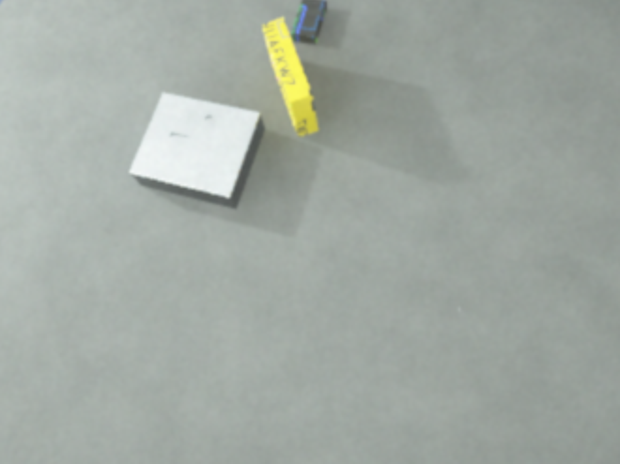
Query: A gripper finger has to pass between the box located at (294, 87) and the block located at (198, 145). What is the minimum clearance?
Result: around 0.03 m
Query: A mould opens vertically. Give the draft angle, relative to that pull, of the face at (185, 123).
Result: around 89 degrees
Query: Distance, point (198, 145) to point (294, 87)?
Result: around 0.12 m
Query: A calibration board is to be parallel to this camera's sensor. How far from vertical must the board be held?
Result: around 69 degrees
